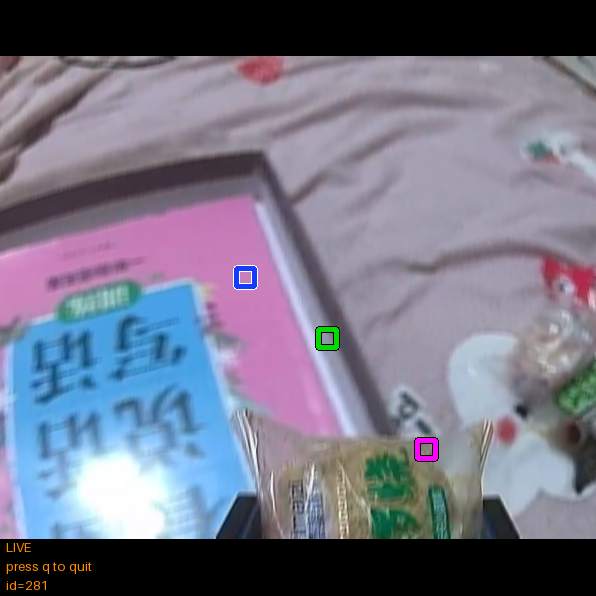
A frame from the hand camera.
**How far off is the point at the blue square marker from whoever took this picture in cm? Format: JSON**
{"answer_cm": 26.4}

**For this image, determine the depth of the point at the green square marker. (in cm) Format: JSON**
{"answer_cm": 23.4}

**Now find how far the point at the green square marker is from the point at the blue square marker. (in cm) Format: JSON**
{"answer_cm": 6.1}

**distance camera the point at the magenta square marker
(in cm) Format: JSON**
{"answer_cm": 10.9}

